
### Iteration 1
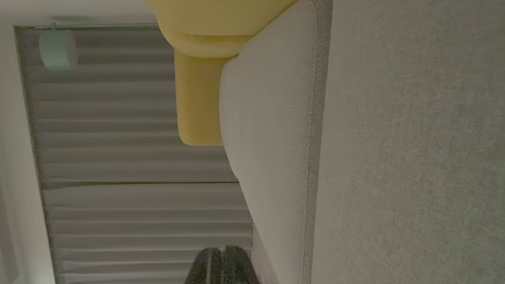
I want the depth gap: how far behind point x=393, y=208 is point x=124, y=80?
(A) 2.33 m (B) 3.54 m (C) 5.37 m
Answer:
B
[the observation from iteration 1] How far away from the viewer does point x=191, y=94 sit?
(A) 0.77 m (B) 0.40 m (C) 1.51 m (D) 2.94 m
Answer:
D

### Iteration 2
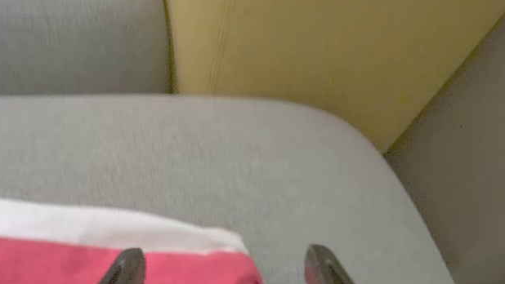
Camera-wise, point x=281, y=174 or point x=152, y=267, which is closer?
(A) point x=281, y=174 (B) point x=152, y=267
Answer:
B
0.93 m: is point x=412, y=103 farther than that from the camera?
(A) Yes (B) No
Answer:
B

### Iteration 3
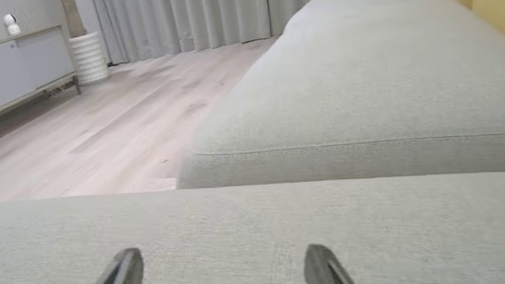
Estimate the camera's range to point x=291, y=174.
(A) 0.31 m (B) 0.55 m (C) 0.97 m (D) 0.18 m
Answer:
B
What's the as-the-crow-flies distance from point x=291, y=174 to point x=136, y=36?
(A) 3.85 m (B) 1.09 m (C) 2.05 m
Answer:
A

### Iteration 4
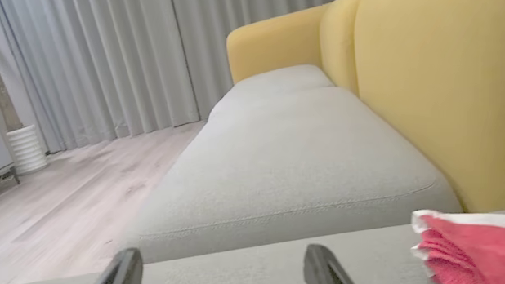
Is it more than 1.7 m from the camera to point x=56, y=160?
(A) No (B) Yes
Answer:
B
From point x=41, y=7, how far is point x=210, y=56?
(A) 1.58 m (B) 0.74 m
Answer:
A
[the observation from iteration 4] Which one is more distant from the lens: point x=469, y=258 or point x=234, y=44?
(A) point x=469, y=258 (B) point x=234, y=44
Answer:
B
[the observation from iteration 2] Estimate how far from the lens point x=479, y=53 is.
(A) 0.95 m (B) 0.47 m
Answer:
B
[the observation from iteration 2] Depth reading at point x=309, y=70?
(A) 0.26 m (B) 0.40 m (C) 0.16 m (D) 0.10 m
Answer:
B
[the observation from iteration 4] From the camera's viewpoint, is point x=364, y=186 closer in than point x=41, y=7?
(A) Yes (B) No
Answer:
A
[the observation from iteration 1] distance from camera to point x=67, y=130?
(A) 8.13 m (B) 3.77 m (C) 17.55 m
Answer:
B
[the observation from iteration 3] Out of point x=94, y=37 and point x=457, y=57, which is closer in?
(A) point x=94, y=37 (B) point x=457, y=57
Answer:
B
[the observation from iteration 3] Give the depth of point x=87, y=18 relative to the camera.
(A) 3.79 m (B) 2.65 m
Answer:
A
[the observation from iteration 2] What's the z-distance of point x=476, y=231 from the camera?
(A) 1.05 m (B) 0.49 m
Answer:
B
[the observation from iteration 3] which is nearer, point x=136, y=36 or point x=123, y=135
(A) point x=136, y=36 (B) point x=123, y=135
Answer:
B
